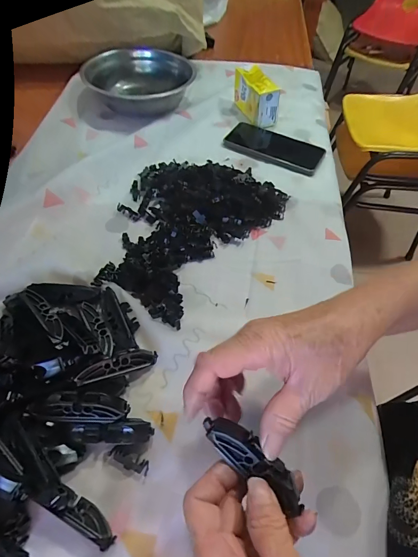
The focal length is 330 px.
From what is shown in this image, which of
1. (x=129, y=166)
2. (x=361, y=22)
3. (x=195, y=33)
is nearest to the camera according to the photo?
(x=129, y=166)

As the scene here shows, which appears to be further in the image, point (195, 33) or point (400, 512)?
point (195, 33)

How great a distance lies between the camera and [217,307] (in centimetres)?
37.5

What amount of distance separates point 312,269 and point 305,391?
8.69 inches

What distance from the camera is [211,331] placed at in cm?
34.5

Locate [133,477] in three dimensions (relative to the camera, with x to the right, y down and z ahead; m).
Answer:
(-0.063, 0.164, 0.270)

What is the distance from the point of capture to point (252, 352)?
0.215 metres

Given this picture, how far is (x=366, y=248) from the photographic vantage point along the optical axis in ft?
3.885

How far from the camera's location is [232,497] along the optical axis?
0.711 feet

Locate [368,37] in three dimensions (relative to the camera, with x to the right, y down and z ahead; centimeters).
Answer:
(77.2, -116.9, 158.7)

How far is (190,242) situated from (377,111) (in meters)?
0.950

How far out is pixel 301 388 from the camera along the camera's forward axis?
0.712 feet

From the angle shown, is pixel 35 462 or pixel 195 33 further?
pixel 195 33

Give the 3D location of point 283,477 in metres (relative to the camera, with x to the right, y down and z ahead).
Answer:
(0.048, 0.129, 0.213)

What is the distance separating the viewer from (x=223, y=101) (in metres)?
0.639

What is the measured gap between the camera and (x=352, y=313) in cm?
23.3

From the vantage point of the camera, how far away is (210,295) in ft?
1.262

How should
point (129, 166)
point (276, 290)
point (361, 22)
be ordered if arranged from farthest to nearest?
point (361, 22) → point (129, 166) → point (276, 290)

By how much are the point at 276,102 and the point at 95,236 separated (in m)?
0.396

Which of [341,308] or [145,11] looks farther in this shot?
[145,11]

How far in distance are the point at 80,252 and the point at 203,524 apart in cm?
31.6

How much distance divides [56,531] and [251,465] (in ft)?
0.529

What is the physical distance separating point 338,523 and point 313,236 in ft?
1.031
